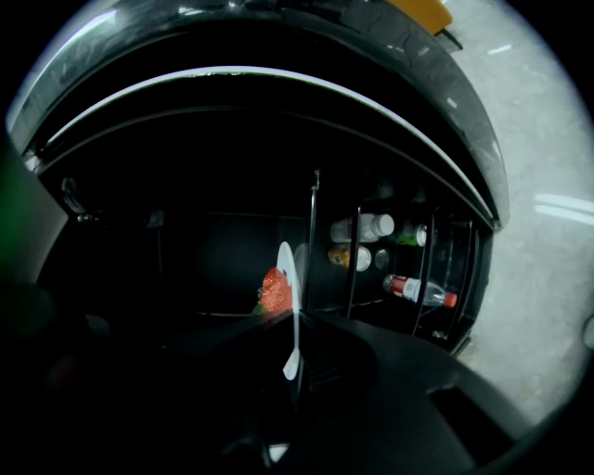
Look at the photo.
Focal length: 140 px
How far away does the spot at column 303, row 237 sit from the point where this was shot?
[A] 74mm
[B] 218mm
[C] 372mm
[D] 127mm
[C] 372mm
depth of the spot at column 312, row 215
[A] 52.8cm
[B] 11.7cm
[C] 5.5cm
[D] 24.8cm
[B] 11.7cm
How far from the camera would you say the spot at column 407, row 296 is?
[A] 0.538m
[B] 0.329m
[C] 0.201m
[B] 0.329m
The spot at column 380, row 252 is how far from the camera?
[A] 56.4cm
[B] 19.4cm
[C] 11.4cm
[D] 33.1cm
[D] 33.1cm
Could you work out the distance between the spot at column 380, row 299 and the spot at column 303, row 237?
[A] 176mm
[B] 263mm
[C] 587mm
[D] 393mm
[D] 393mm
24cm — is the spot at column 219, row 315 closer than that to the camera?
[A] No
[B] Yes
[A] No
